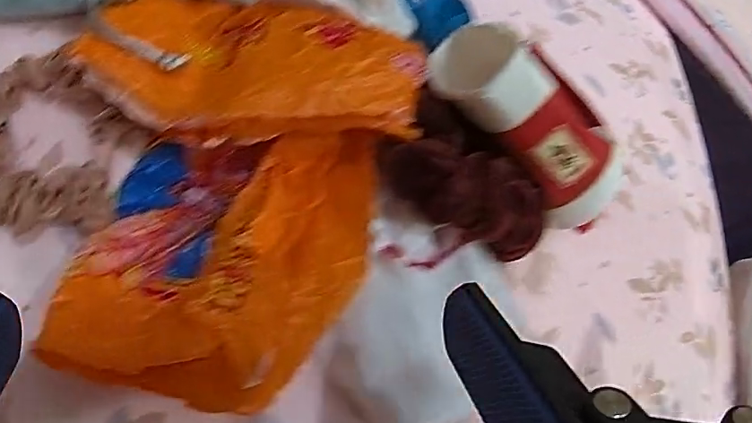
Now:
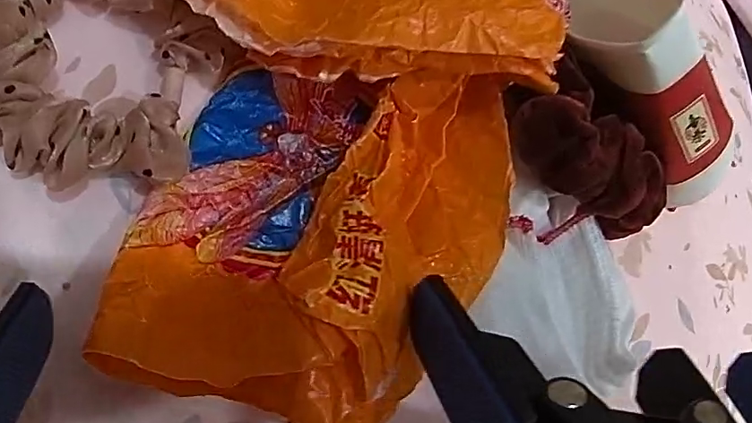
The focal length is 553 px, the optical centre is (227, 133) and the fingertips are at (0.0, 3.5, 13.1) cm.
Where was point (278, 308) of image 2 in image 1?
[173, 317]
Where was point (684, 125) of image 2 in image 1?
[548, 154]
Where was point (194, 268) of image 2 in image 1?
[119, 293]
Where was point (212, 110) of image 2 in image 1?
[136, 173]
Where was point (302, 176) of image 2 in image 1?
[204, 221]
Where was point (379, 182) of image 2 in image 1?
[259, 222]
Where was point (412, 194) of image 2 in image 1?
[291, 230]
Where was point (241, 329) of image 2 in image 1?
[149, 334]
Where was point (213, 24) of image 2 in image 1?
[123, 109]
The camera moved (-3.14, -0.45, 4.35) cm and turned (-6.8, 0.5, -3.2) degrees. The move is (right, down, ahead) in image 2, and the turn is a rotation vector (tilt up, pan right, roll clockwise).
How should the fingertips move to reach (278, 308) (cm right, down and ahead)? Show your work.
Match in image 1: (173, 317)
Lens distortion: small
Without the rotation = (173, 317) rotated by (6.8, -0.5, 3.2) degrees = (162, 243)
Disparity in x = 162 − 278 = -116 px
Pixels from centre = 162 − 227 = -65 px
Depth = (focal length × move right − pixels from centre × move ahead) ÷ disparity = (553 × (-3.14) − (-65) × 4.35) ÷ (-116) = (-1736.42 − (-282.75)) ÷ (-116) = -1453.67 ÷ (-116) = 12.5 cm
Right of the camera = (x − centre x) × depth ÷ focal length = (278 − 227) × 12.5 ÷ 553 = 1.2 cm
Down from the camera = (y − centre y) × depth ÷ focal length = (308 − 133) × 12.5 ÷ 553 = 4.0 cm
From the fingertips = (right, down, depth) − fingertips = (1.2, 4.0, 12.5) − (0.0, 3.5, 13.1) = (1.2, 0.5, -0.6) cm
Would closing now pinch that exact spot? yes
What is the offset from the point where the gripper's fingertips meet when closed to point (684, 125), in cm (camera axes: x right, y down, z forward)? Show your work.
Match in image 1: (548, 154)
Lens distortion: too large to triangulate
Depth by eye ≈ 12.8 cm
Right of the camera ≈ 14.2 cm
Down from the camera ≈ -0.2 cm
From the fingertips = (right, down, depth) − fingertips = (14.2, -0.2, 12.8) − (0.0, 3.5, 13.1) = (14.2, -3.7, -0.3) cm
Would closing now pinch that exact spot? no
